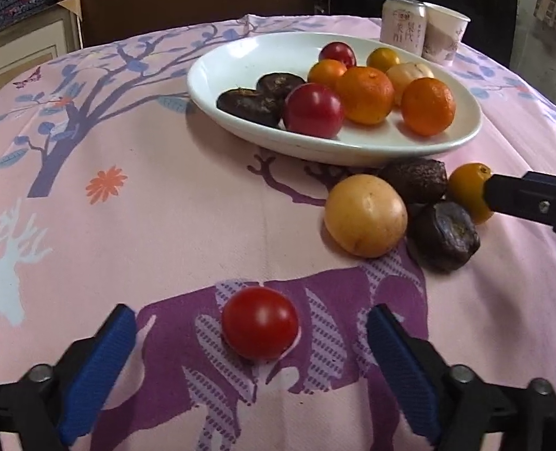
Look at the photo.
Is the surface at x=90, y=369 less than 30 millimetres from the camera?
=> No
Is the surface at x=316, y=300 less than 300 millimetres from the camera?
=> Yes
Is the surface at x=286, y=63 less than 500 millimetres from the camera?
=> Yes
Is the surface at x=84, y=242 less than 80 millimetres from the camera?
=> No
